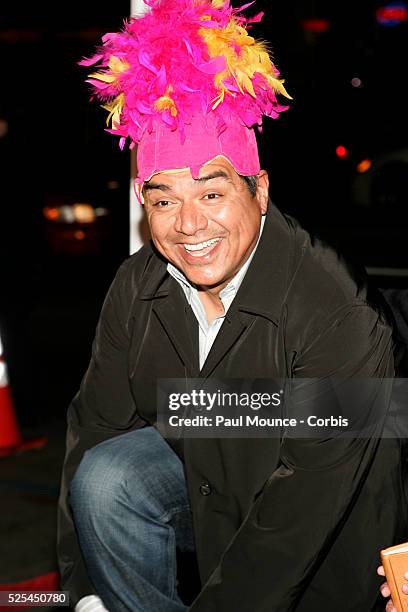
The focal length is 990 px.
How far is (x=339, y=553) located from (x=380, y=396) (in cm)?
40

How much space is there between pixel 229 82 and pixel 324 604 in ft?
4.00

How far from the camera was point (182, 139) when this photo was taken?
2.18 meters

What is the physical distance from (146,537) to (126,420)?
1.17 feet

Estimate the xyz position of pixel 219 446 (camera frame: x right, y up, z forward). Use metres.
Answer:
(0.04, -0.34, 2.36)

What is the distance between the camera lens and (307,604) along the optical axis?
91.7 inches

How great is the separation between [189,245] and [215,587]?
2.55ft

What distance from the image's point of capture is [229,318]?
230 centimetres

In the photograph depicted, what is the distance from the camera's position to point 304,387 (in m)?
2.22

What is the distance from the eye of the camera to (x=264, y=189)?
2.33m

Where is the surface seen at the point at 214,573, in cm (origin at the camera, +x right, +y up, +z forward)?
(2, -61, 225)

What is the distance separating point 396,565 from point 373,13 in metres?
17.8

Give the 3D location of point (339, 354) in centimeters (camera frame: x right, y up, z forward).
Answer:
(30, -11, 216)

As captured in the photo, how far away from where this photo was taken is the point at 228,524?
2367mm

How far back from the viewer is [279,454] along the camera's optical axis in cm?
232

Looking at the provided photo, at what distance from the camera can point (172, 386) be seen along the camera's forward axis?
8.05ft

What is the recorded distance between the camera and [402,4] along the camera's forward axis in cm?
1969

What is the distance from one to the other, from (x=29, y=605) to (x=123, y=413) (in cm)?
75
